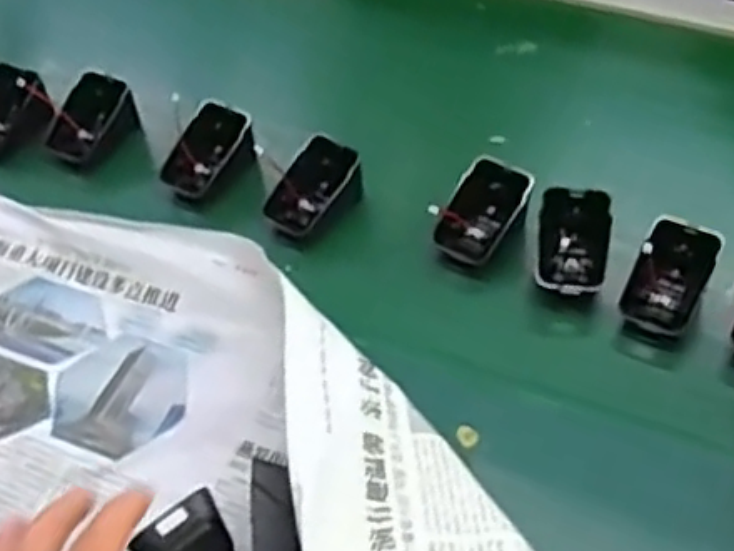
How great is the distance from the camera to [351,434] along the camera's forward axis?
17.33 inches

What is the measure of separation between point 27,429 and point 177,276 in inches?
4.67

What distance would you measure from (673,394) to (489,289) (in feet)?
0.453

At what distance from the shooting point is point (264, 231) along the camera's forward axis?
2.109 ft

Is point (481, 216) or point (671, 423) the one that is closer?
point (671, 423)

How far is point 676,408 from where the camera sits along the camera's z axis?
0.505m

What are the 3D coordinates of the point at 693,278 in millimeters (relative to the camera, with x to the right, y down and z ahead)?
(194, 2, 535)

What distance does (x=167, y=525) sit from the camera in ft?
1.364

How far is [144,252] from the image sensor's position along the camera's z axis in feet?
1.901

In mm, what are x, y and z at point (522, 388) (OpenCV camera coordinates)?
(90, 65, 529)

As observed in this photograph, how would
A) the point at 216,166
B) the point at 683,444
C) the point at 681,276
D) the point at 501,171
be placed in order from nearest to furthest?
the point at 683,444
the point at 681,276
the point at 501,171
the point at 216,166

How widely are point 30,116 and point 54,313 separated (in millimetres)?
189

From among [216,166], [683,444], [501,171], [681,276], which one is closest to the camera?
[683,444]

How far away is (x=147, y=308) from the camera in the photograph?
56.9 centimetres

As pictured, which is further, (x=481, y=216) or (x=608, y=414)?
(x=481, y=216)

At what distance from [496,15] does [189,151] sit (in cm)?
36.6

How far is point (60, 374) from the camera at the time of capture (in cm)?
55.4

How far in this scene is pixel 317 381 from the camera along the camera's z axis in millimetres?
456

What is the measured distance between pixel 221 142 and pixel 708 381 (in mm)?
361

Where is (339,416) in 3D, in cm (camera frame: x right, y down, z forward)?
(-1.3, 6.7, 44.5)

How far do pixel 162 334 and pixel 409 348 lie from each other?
146 mm

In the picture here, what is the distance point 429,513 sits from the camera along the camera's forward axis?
1.376ft

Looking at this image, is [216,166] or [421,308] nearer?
[421,308]
